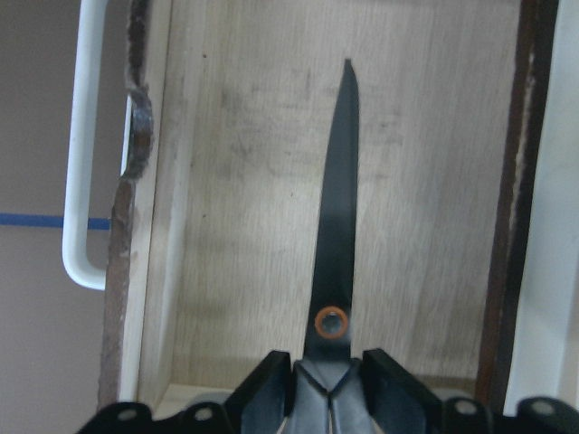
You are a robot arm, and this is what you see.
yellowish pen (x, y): Can't see any yellowish pen
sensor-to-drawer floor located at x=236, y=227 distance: 26.4 cm
